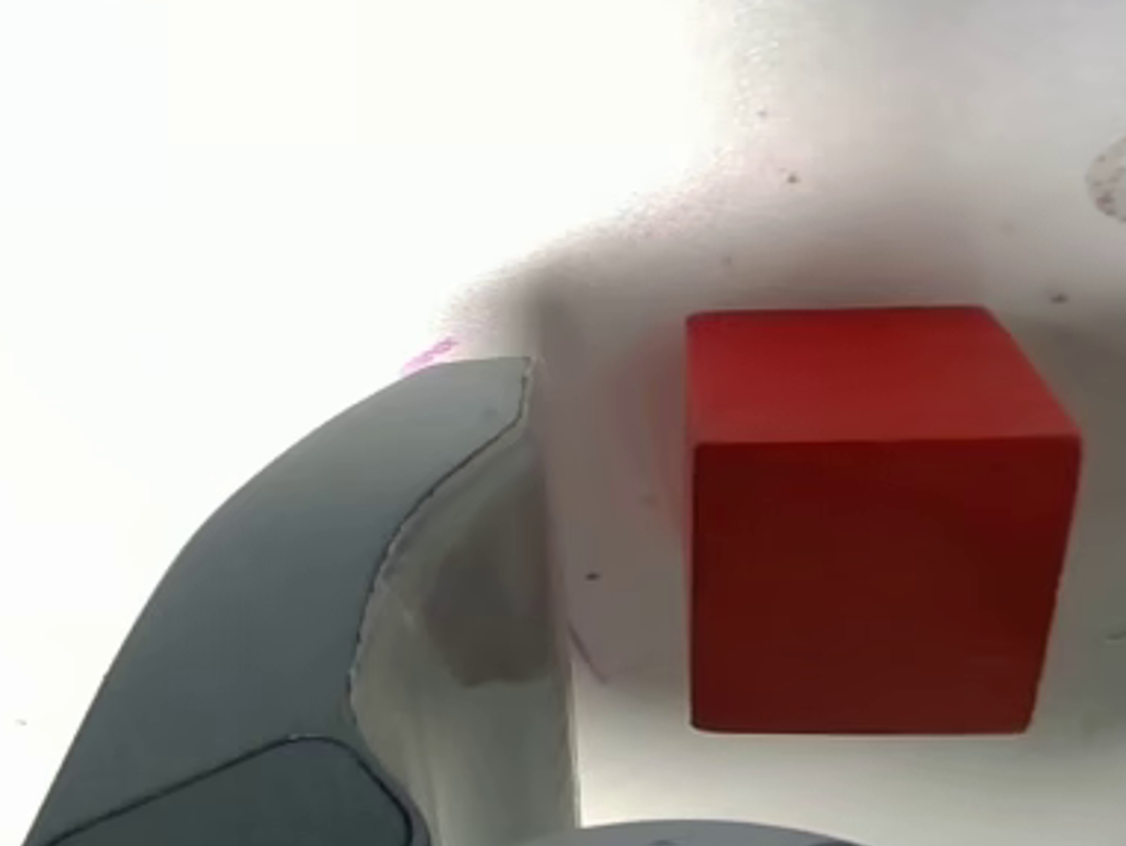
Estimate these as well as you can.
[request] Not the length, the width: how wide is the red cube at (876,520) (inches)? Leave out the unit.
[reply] 1.6
